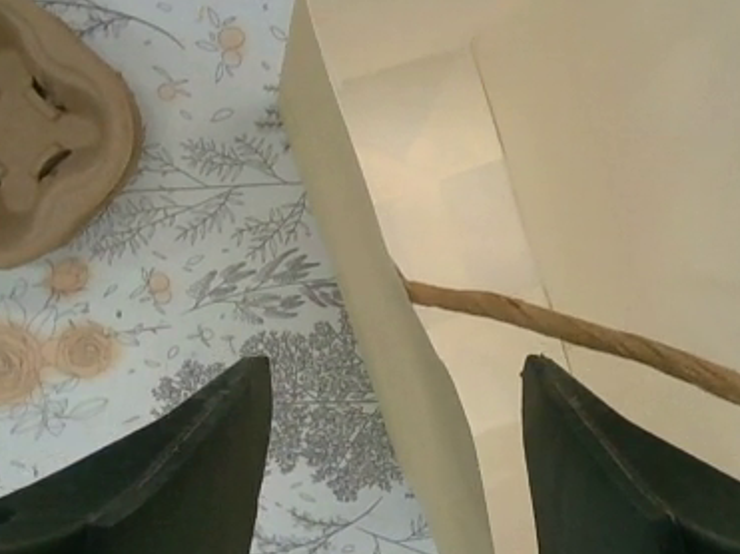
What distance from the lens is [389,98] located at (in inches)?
16.40

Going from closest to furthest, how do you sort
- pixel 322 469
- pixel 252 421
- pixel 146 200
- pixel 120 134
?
pixel 252 421, pixel 120 134, pixel 146 200, pixel 322 469

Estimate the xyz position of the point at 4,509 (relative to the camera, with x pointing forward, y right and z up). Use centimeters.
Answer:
(7.7, -3.6, -2.3)

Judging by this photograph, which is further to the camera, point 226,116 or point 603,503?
point 226,116

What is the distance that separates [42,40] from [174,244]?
0.400ft

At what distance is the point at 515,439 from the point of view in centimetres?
45.0

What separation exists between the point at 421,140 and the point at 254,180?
9.2 centimetres

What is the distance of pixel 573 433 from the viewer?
0.331ft

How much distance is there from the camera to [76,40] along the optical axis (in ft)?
1.082

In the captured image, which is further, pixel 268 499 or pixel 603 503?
pixel 268 499

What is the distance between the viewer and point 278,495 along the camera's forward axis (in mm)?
435

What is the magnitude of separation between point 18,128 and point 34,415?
0.148m

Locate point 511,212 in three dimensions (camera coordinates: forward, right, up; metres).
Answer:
(0.434, 0.079, 0.036)

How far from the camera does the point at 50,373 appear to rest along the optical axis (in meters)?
0.410

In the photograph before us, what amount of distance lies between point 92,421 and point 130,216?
0.110 m

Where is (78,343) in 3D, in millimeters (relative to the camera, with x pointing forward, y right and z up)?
(410, -150, -35)

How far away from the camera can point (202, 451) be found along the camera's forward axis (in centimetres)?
9.8

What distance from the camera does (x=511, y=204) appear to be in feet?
1.422

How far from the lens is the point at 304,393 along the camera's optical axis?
1.412 ft

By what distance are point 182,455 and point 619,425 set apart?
0.057m

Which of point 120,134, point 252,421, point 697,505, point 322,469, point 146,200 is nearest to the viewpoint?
point 697,505

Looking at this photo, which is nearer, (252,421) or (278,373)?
(252,421)

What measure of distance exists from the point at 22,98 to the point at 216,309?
0.452 ft
